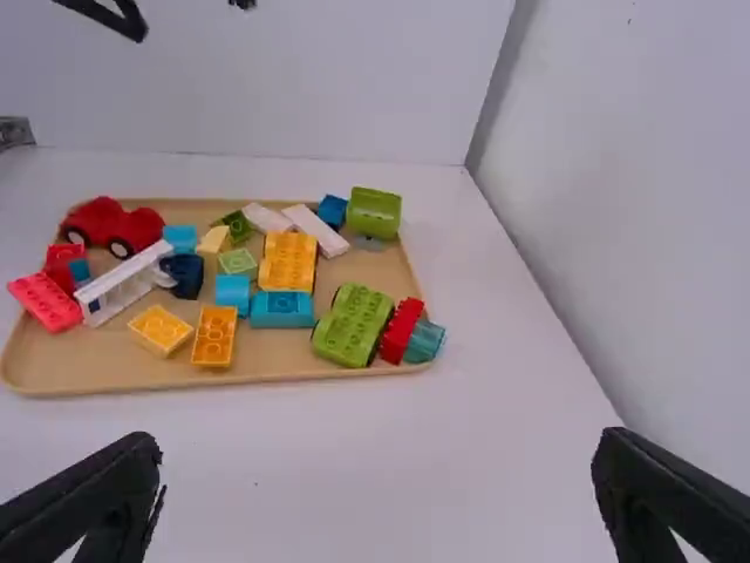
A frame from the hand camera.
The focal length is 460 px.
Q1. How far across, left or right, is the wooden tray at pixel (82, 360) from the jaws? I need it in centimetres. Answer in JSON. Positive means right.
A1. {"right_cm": -25.5}

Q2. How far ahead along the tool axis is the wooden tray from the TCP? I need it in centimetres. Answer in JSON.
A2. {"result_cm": 25.3}

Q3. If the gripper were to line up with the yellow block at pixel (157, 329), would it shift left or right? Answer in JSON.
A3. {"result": "left"}

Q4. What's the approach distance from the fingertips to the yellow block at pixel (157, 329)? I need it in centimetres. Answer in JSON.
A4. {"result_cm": 27.4}

